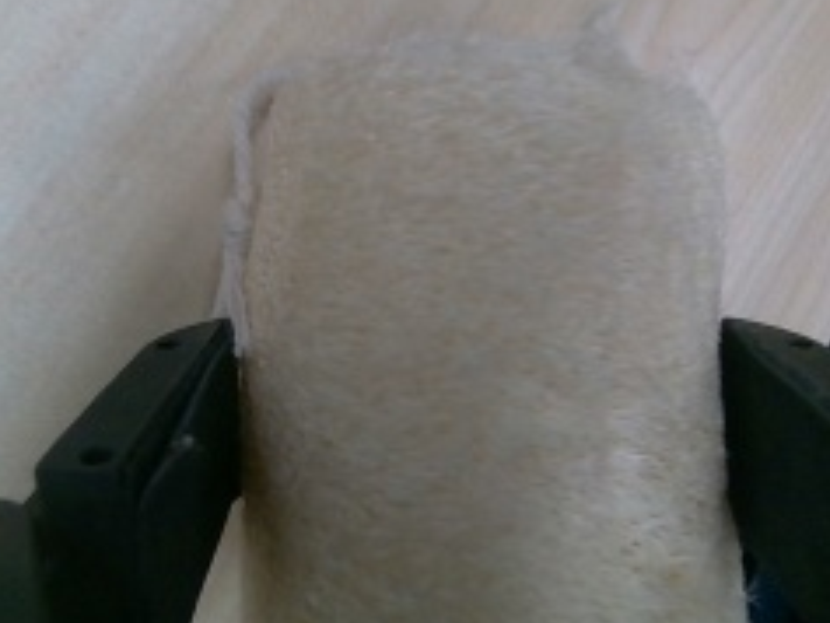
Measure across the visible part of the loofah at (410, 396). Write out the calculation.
Real span ≈ 5.4 cm
Edge pixels: (245, 405), (717, 381)
Span in the image = √((717 - 245)² + (405 - 381)²) = 473 px
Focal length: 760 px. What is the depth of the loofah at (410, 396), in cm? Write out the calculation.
Depth = focal length × real span / span in the image = 760 × 5.4 / 473 = 8.7 cm
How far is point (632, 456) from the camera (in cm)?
8.1
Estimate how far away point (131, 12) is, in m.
0.11
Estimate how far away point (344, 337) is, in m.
0.08
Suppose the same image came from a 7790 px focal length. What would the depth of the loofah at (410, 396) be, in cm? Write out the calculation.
Depth = focal length × real span / span in the image = 7790 × 5.4 / 473 = 88.9 cm
